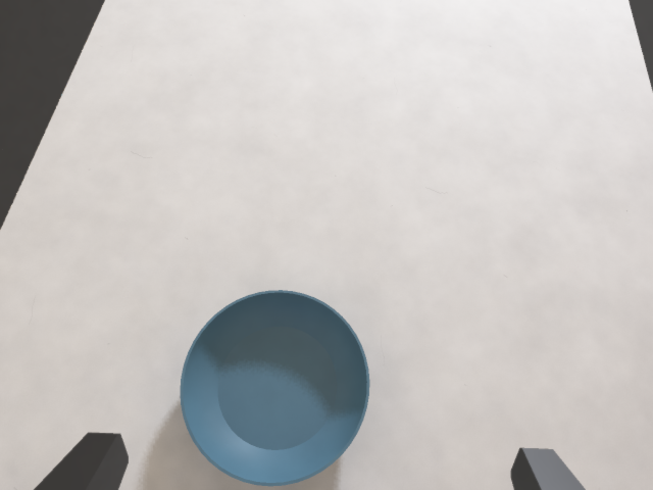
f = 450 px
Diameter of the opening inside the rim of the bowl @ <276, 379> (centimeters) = 14.4
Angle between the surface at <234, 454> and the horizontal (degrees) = 50
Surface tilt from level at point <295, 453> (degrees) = 43
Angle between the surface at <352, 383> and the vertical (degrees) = 39
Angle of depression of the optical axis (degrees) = 65
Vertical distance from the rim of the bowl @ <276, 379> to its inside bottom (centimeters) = 3.2
